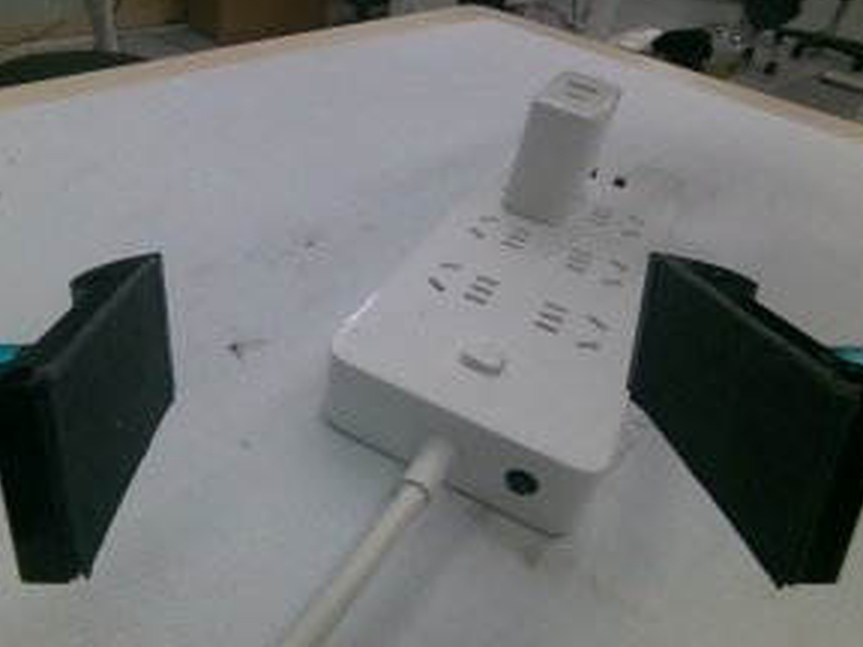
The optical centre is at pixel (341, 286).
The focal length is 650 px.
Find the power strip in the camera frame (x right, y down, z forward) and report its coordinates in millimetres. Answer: 43, 20, 195
